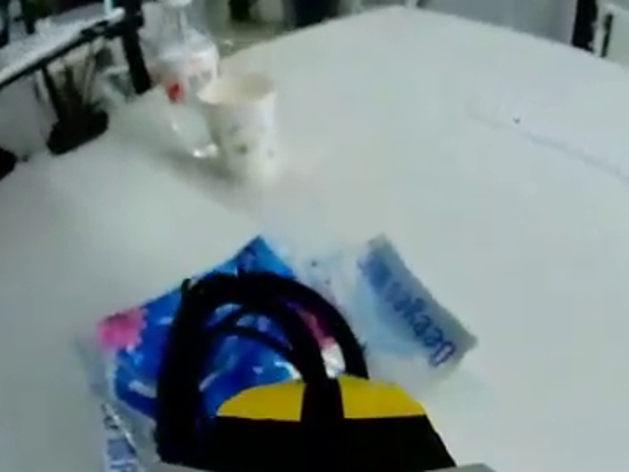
* **the white paper cup - width:** 2.2 in.
